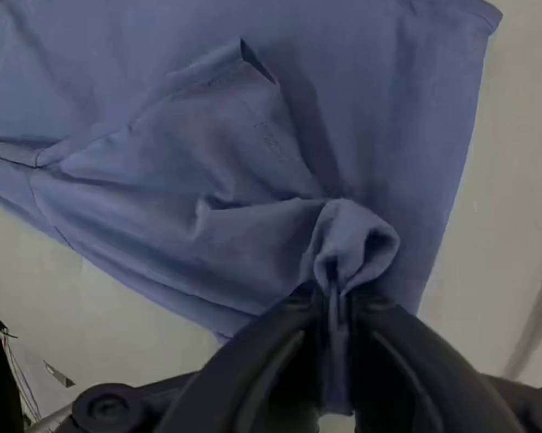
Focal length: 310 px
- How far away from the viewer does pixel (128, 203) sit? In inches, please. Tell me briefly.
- Roughly 6.0 inches.
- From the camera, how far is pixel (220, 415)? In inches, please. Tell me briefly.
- The depth is 2.1 inches.
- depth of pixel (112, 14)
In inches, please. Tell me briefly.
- 6.7 inches.
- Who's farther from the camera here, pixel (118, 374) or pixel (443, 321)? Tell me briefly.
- Pixel (118, 374) is further away.
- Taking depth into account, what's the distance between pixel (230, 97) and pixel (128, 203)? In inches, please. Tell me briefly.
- Close to 2.9 inches.
